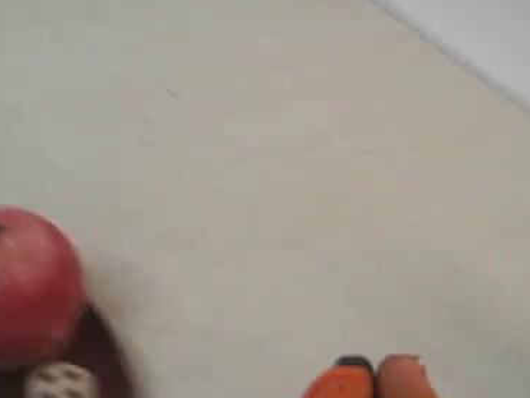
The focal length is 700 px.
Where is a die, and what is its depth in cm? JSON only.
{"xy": [62, 390], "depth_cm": 35.4}
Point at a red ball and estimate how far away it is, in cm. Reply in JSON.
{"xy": [2, 278], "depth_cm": 34.4}
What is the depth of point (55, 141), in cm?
53.3
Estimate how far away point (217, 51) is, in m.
0.73
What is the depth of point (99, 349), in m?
0.40
